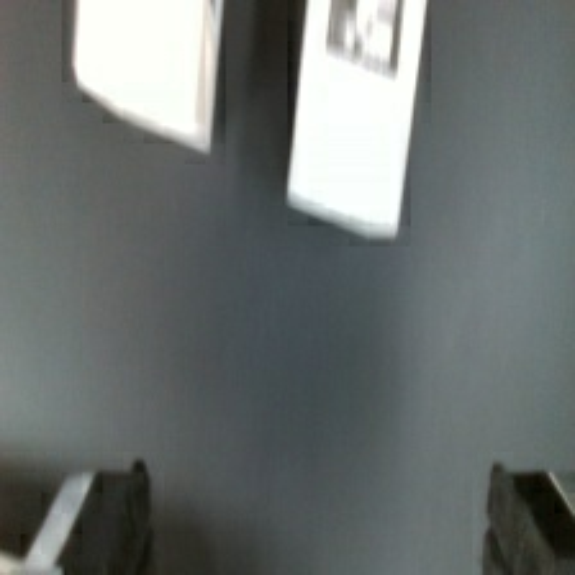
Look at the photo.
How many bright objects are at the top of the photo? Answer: Two
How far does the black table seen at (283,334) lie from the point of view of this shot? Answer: Looks like 141 mm.
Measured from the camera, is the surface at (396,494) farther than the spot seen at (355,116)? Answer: yes
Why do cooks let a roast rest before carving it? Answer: Resting helps the meat hold on to its juices when it is cut.
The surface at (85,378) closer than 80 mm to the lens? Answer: no
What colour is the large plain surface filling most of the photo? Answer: Dark grey
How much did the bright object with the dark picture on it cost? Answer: The photo doesn't show its price, so I can't tell.
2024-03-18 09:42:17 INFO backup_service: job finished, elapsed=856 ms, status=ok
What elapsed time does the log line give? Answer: 856 ms
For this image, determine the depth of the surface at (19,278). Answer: Roughly 134 mm.
